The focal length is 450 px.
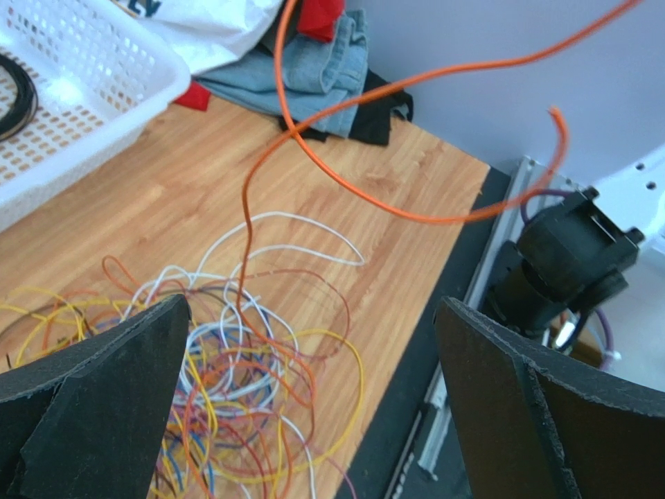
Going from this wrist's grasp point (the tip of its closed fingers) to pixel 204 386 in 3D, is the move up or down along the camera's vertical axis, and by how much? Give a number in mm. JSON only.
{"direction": "down", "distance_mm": 82}

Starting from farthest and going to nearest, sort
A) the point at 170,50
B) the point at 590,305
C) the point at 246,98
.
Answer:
the point at 246,98, the point at 170,50, the point at 590,305

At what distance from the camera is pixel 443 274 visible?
504 millimetres

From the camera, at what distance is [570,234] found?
370 millimetres

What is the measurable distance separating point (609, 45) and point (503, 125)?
0.520ft

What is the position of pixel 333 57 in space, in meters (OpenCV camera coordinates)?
(0.001, -0.256, 0.603)

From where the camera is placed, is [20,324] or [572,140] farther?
[572,140]

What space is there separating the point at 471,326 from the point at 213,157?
1.460 ft

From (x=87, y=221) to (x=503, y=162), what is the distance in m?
0.590

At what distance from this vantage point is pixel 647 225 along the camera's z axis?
0.347 meters

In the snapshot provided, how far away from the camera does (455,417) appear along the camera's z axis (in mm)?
130

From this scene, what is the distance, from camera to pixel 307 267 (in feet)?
1.471

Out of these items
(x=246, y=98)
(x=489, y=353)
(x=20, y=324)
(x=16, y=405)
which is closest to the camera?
(x=16, y=405)

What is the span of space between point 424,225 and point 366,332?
0.575 ft

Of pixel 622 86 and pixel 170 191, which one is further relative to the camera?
pixel 622 86

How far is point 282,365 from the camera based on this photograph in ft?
1.229

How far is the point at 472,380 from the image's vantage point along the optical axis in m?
0.116

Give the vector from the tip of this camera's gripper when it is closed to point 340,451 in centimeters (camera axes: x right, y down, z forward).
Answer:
(1.3, 13.6, 19.7)

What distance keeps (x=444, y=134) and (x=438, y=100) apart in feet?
0.186

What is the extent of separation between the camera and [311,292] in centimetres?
43.1

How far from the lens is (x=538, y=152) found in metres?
0.687

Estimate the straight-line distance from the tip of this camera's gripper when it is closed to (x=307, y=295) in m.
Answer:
0.280

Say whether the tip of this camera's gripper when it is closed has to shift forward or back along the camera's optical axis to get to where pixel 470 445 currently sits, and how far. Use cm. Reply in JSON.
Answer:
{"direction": "back", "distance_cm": 3.1}

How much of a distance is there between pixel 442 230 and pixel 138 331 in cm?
47.2

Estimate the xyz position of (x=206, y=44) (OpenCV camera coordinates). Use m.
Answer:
(-0.156, -0.253, 0.549)

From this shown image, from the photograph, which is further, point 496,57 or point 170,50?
point 496,57

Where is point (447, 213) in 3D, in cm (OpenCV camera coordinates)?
(14.2, -4.4, 56.3)
